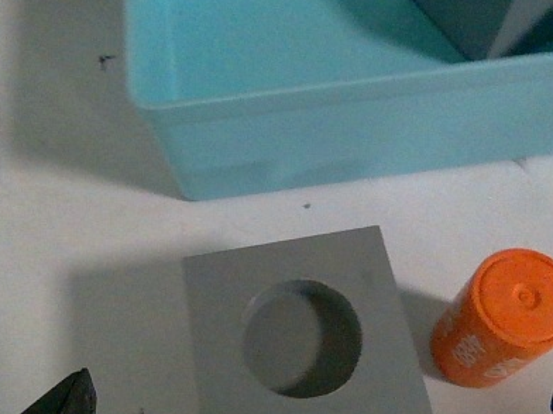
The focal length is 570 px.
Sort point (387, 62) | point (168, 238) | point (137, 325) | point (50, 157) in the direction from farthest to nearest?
point (387, 62)
point (50, 157)
point (168, 238)
point (137, 325)

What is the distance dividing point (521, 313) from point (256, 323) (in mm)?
111

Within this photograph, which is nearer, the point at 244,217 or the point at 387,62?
the point at 244,217

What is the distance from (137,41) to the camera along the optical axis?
290mm

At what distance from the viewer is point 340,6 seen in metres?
0.43

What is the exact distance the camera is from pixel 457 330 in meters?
0.26

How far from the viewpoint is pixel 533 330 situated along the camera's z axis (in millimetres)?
227

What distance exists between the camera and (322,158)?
12.73 inches

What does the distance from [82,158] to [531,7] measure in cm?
29.9

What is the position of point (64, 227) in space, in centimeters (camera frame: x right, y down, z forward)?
(-13.2, 1.3, 34.8)

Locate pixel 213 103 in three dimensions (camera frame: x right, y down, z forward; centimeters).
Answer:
(-2.9, -4.7, 26.3)

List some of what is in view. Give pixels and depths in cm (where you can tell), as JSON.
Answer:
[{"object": "box", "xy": [375, 137]}, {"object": "round-recess cube", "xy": [381, 378], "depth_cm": 22.0}, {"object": "cylinder", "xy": [507, 317], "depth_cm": 23.1}]

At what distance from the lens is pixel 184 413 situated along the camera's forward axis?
288 mm

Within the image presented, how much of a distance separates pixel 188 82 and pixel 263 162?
116 mm

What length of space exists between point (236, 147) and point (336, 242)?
83 mm

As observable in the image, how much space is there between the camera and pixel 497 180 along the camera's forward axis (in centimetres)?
35.8

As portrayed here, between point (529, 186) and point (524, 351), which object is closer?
point (524, 351)

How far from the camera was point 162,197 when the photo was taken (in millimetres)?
357
